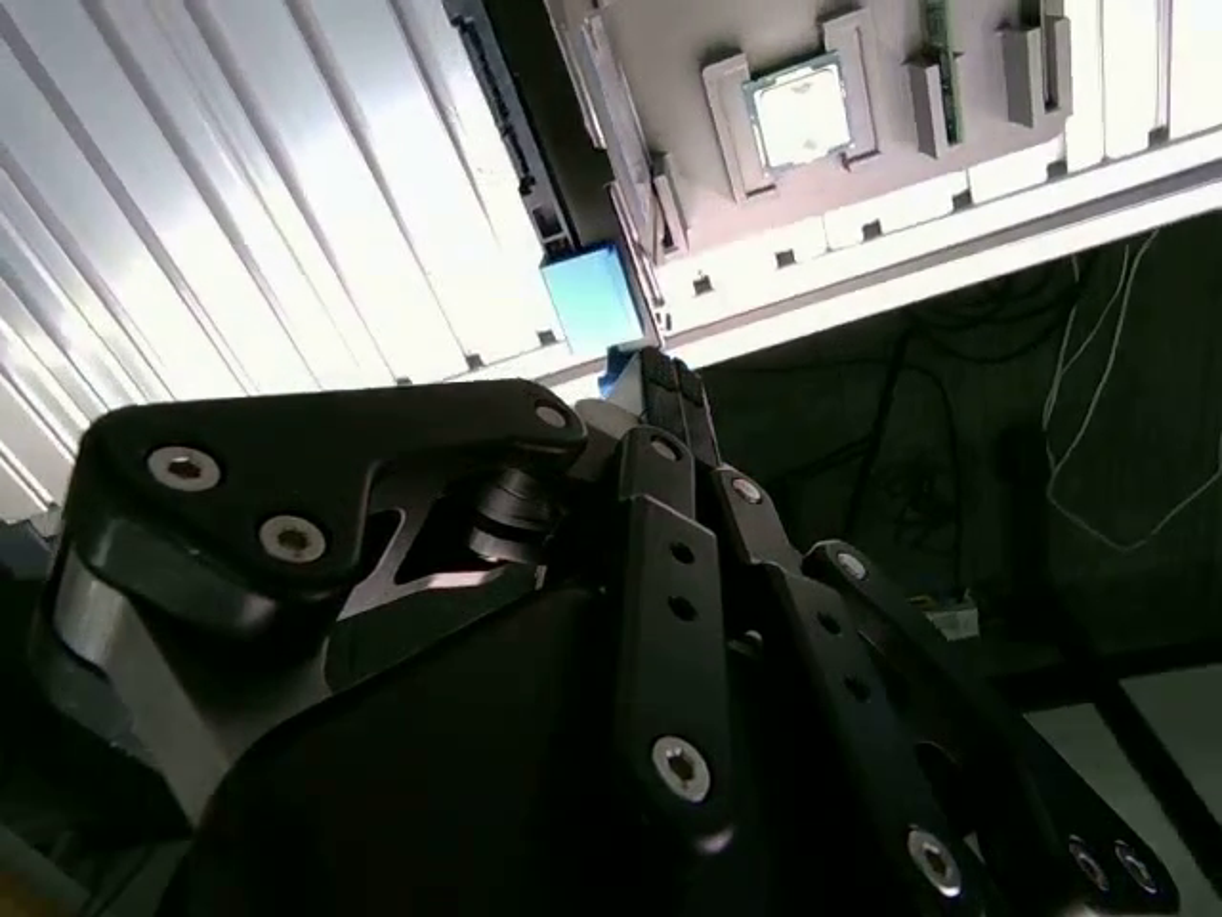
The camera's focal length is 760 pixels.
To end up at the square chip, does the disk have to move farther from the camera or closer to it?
farther
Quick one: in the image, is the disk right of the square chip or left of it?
left
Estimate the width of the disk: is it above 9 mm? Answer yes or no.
yes
